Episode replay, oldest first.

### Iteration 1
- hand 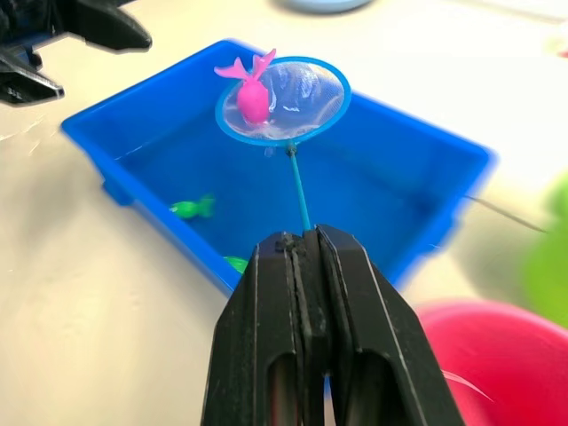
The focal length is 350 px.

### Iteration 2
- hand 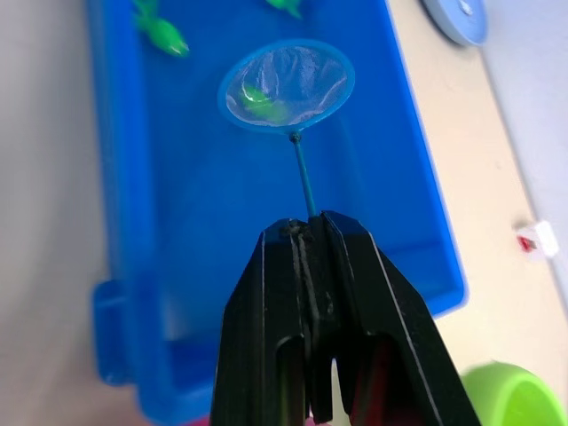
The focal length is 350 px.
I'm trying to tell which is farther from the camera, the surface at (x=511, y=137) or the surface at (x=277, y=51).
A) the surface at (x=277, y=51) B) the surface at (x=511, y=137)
B
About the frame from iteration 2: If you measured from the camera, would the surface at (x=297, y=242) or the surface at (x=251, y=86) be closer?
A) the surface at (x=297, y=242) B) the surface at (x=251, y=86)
A
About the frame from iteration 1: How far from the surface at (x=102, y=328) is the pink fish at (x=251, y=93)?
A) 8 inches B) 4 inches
A
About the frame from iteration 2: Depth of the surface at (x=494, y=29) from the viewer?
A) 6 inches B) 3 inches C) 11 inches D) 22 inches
D
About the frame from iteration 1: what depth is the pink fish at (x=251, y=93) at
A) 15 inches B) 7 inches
B
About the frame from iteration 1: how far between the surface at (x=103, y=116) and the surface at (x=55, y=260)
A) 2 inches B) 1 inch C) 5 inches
C
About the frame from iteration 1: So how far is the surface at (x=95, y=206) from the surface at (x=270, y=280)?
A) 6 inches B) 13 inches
B
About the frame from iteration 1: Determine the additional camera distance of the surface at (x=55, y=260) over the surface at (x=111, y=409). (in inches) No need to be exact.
3 inches
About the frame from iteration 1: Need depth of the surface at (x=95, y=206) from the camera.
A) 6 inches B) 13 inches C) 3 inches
B
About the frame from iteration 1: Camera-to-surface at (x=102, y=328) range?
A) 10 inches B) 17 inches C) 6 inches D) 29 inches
A
